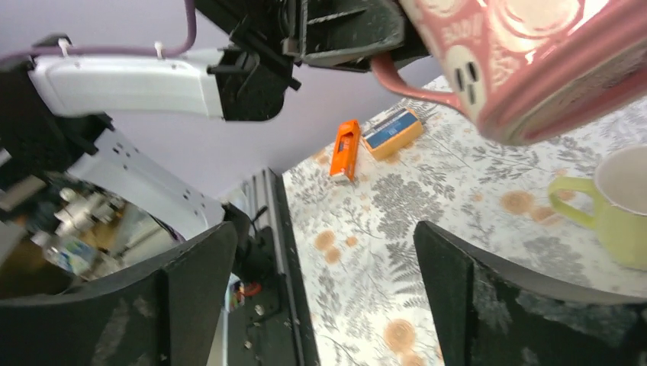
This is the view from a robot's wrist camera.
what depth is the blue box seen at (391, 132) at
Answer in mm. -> 629 mm
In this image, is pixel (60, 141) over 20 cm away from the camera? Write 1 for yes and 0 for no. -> 1
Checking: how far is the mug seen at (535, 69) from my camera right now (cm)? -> 8.4 cm
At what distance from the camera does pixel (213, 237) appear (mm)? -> 121 mm
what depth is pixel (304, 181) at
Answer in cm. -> 72.6 cm
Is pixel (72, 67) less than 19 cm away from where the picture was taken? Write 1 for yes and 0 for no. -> 0
